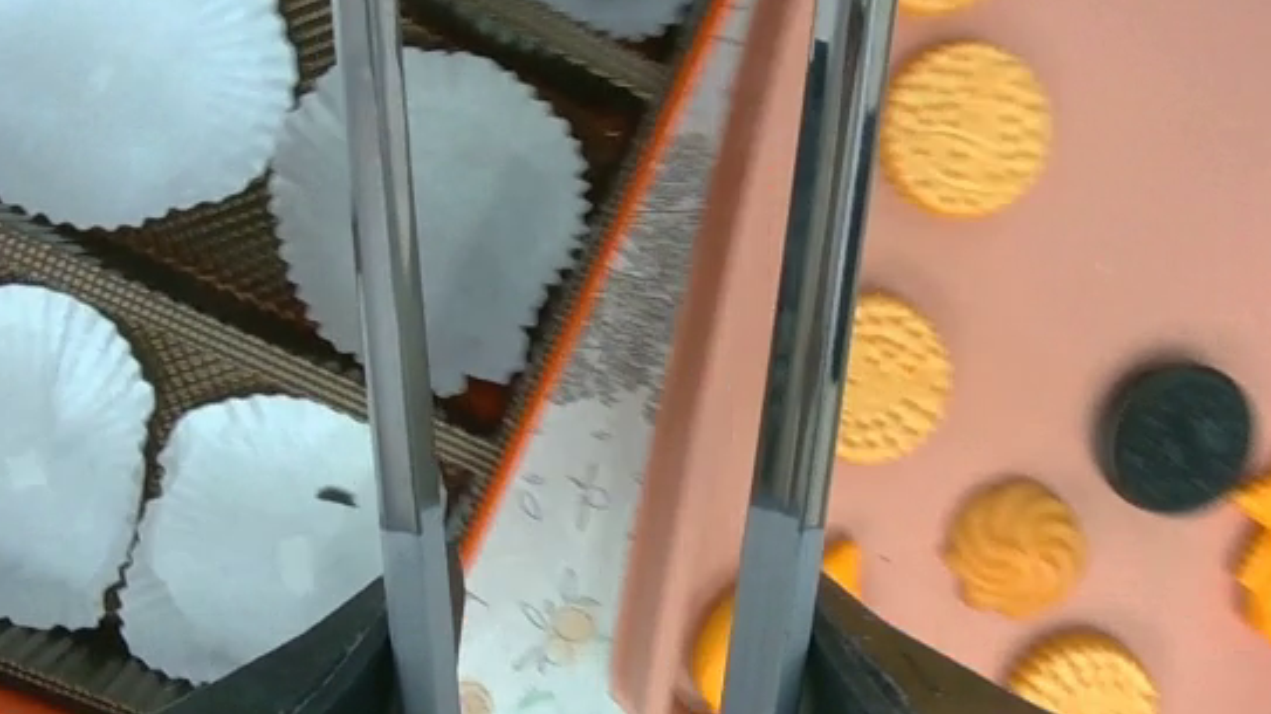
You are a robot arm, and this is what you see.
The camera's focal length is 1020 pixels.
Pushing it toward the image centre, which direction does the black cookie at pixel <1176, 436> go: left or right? left
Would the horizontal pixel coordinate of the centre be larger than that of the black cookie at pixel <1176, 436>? no
